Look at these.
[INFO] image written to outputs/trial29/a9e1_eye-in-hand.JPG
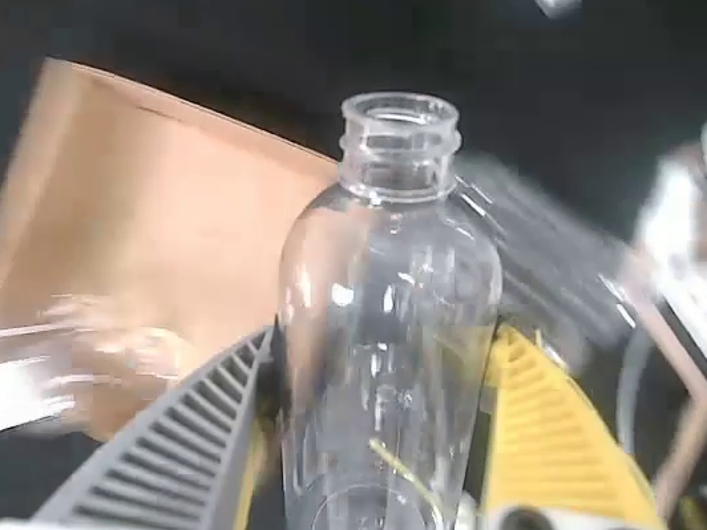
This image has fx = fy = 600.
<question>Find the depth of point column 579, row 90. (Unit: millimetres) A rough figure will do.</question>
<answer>approximately 312 mm</answer>
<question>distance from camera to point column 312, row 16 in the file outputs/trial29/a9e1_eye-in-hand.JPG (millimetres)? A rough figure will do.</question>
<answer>approximately 349 mm</answer>
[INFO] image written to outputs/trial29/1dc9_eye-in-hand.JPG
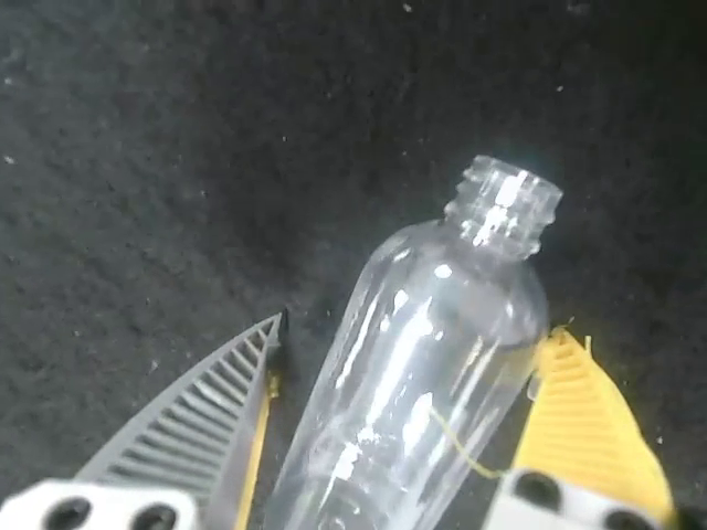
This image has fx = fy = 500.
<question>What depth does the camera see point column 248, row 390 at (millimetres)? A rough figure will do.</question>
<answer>approximately 105 mm</answer>
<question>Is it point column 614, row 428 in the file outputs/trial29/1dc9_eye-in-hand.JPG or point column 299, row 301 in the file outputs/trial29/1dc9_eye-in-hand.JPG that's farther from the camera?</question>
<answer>point column 299, row 301 in the file outputs/trial29/1dc9_eye-in-hand.JPG</answer>
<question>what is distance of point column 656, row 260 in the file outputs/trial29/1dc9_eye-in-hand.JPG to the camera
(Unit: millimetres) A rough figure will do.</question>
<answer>approximately 134 mm</answer>
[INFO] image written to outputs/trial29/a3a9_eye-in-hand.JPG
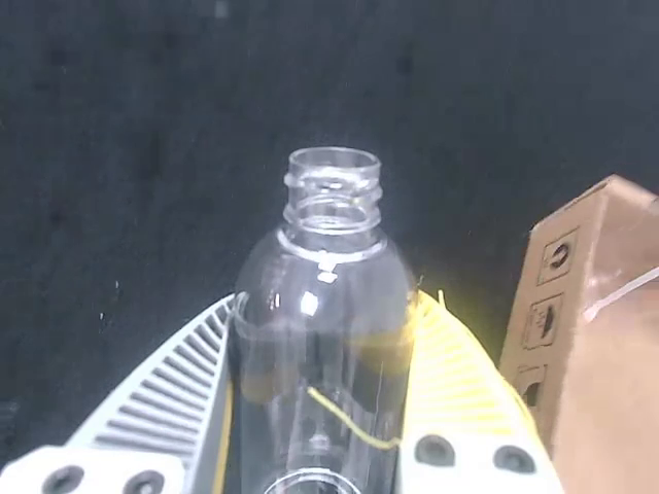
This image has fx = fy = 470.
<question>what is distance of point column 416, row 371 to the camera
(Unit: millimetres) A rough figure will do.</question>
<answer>approximately 102 mm</answer>
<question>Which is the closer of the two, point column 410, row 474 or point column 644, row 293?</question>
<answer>point column 410, row 474</answer>
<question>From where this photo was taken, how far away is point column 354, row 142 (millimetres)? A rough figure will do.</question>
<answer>approximately 247 mm</answer>
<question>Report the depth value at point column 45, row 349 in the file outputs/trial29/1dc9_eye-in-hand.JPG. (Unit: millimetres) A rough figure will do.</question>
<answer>approximately 156 mm</answer>
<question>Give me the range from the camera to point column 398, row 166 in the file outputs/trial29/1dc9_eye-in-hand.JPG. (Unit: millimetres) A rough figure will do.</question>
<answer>approximately 129 mm</answer>
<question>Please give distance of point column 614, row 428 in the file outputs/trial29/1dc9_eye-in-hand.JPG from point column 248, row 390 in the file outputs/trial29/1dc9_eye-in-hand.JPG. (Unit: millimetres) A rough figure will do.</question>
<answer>approximately 71 mm</answer>
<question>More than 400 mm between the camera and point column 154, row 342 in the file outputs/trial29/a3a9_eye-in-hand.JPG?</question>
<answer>no</answer>
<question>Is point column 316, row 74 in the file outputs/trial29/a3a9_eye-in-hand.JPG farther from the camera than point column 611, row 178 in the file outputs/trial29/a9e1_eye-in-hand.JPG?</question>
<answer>no</answer>
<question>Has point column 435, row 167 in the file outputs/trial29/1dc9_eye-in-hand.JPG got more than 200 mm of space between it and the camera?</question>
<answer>no</answer>
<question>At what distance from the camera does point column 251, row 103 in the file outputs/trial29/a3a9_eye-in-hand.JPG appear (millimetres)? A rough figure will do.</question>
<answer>approximately 243 mm</answer>
